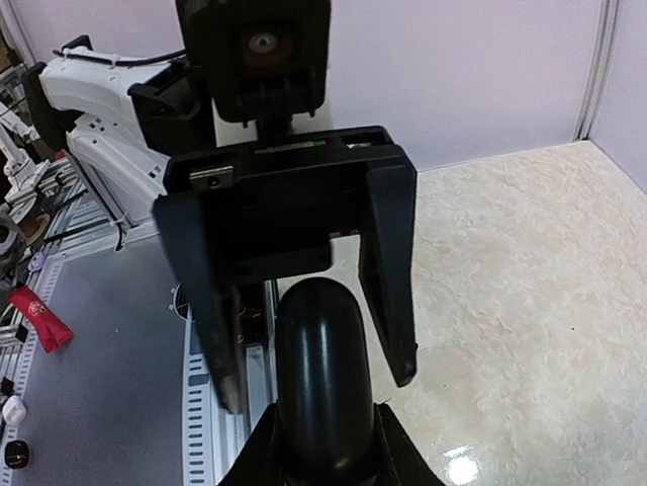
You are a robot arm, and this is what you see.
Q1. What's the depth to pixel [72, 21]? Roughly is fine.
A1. 0.33m

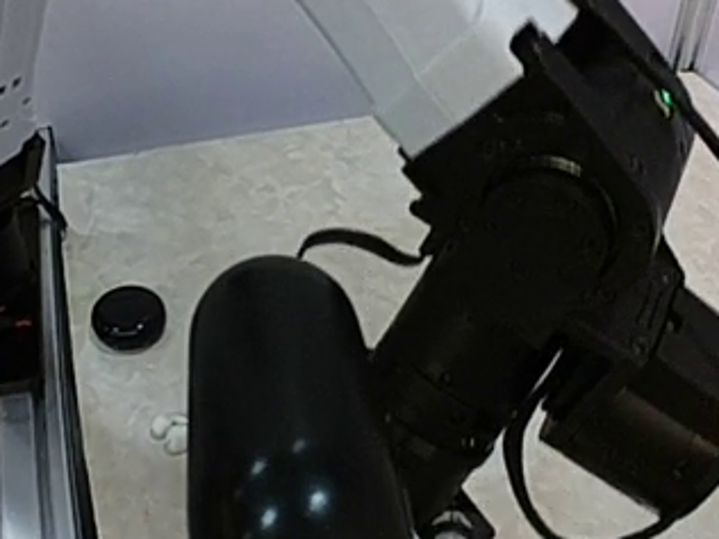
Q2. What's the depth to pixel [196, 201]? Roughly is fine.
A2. 0.61m

